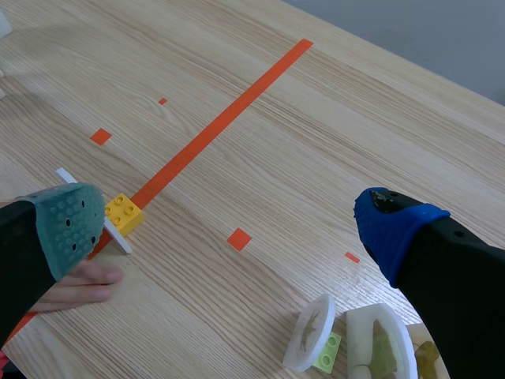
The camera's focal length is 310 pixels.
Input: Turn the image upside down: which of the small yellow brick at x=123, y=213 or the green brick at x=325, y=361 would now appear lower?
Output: the small yellow brick
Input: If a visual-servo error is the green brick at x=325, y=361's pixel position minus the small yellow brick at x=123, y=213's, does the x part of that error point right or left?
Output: right
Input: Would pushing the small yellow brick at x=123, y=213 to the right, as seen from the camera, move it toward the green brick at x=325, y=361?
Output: yes
